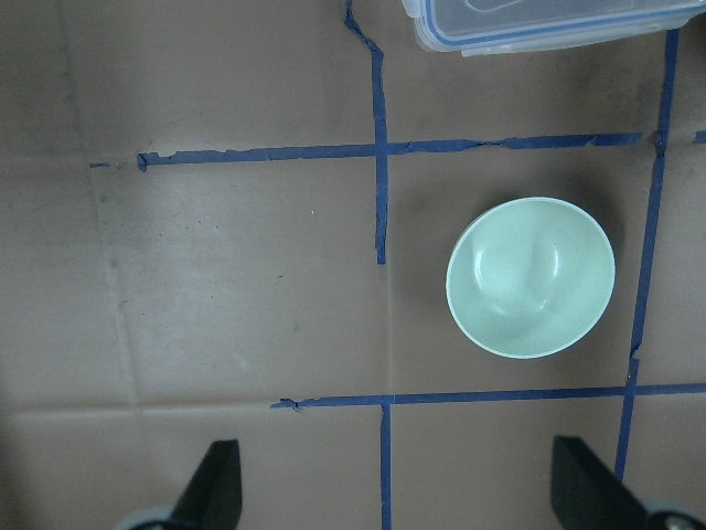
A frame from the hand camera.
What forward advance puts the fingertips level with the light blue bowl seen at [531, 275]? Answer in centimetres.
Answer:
30.0
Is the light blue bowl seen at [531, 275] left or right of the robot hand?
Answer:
right
